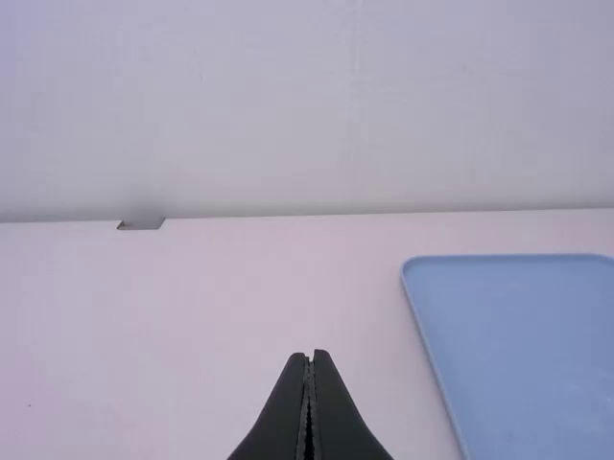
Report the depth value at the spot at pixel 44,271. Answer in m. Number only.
0.462
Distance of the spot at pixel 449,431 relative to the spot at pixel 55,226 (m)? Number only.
0.585
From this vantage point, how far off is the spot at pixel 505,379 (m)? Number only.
0.315
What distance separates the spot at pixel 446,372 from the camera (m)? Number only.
0.322
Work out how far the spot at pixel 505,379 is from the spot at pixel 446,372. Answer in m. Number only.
0.048
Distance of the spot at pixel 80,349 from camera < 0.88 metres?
yes
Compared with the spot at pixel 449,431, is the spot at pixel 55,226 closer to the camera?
no
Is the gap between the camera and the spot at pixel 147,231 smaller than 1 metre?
yes
